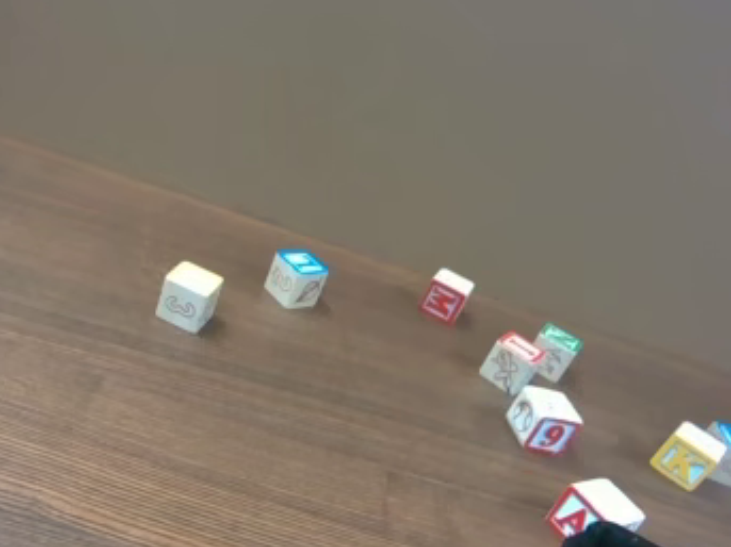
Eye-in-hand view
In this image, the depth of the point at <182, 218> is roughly 0.566 meters.
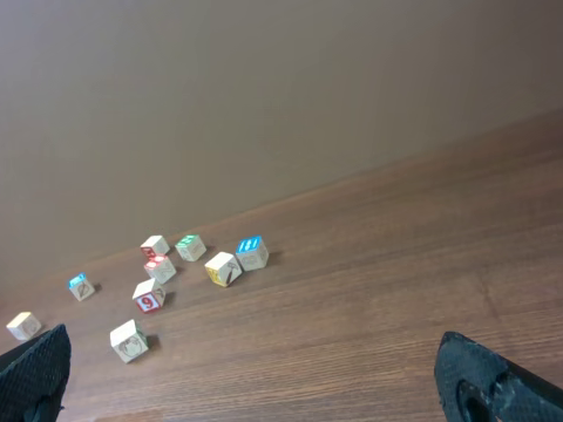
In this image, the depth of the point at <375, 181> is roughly 0.582 meters.
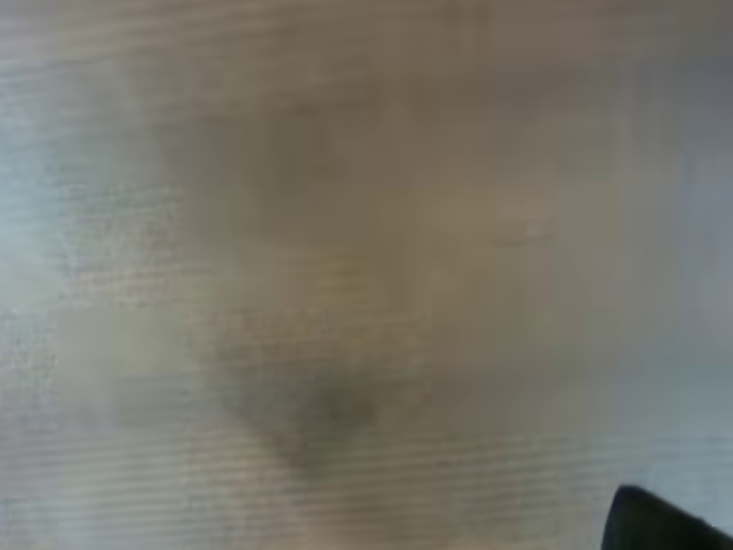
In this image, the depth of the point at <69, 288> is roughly 0.133 meters.
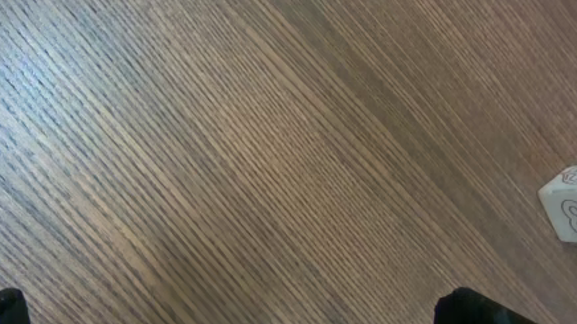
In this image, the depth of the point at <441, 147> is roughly 0.218 meters.
